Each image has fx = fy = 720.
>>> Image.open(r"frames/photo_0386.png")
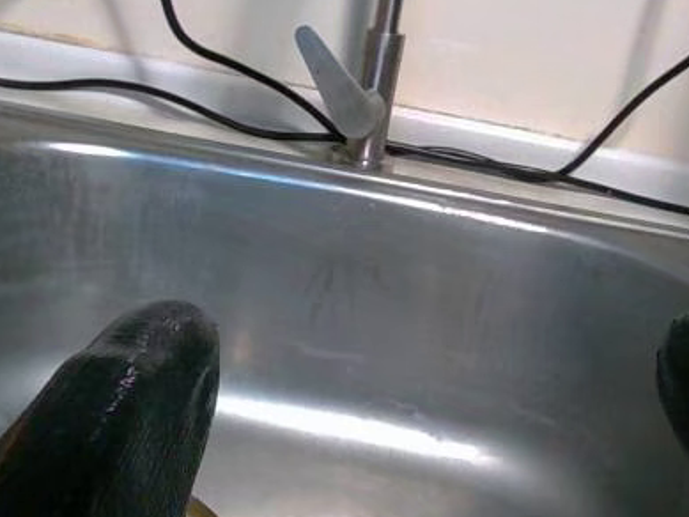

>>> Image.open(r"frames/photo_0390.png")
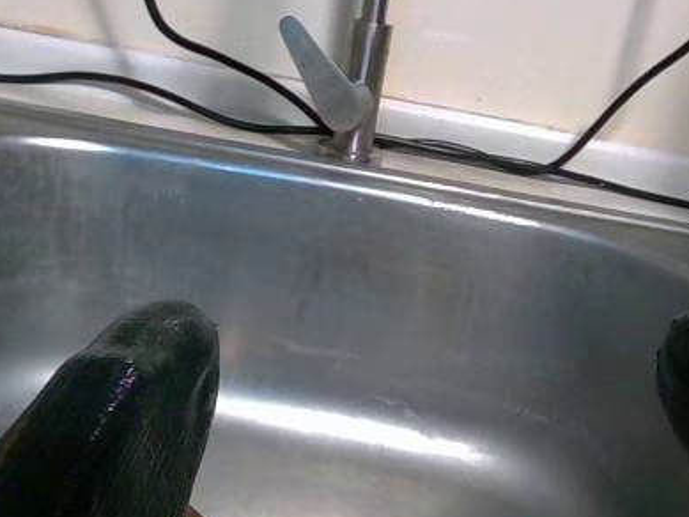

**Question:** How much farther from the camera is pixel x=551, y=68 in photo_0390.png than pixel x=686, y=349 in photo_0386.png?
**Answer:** 44 centimeters

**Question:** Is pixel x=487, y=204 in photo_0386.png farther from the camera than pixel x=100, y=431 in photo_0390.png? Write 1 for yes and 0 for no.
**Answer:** 1

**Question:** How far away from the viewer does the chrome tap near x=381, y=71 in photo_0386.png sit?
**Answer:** About 48 centimeters

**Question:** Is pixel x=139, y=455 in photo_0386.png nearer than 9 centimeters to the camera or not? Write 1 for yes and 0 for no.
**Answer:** 1

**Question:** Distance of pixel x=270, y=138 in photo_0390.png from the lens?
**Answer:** About 52 centimeters

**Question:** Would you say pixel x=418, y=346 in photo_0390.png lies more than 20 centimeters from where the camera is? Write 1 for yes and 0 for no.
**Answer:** 1

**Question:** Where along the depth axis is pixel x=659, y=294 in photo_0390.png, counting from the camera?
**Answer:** About 42 centimeters

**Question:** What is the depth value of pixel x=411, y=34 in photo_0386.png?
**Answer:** About 53 centimeters

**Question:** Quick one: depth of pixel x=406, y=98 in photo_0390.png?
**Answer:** About 55 centimeters

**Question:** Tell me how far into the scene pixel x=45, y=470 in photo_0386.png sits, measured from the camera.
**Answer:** About 6 centimeters

